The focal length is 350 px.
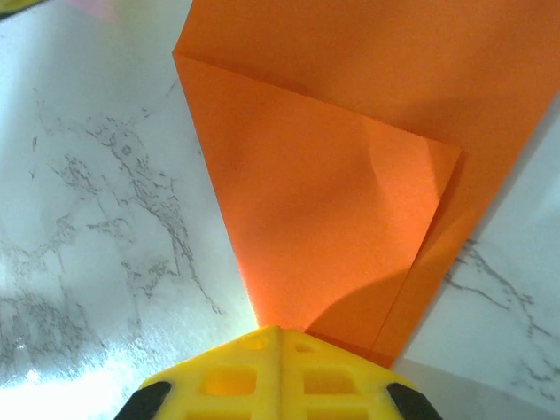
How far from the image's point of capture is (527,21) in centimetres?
6.3

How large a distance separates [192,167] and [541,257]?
0.310 ft

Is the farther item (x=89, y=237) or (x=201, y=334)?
(x=89, y=237)

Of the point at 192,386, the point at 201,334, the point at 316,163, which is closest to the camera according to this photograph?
the point at 192,386

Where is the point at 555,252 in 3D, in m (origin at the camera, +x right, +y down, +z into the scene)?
(0.050, 0.008, 0.063)

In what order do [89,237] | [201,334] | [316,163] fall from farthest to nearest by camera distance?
[89,237]
[201,334]
[316,163]

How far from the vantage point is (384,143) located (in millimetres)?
79

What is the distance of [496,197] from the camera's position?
2.69 inches

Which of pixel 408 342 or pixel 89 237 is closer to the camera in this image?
pixel 408 342

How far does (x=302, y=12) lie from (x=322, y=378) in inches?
3.43

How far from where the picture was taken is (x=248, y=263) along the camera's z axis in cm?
10.1

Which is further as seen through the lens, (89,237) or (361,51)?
(89,237)

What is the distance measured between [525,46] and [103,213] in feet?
0.476

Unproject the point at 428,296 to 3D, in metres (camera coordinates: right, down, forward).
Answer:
(0.032, 0.019, 0.075)

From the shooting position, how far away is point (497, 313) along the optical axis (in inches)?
2.69

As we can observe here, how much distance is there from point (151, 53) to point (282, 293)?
97 millimetres

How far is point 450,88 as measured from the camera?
72 mm

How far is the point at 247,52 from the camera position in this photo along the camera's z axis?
9.9 centimetres

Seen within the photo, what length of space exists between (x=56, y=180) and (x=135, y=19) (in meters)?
0.084

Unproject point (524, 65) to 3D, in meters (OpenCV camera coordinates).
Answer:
(0.045, -0.027, 0.064)

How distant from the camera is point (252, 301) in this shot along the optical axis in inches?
3.96

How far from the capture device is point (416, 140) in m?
0.075

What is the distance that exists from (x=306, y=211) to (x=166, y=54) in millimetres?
78
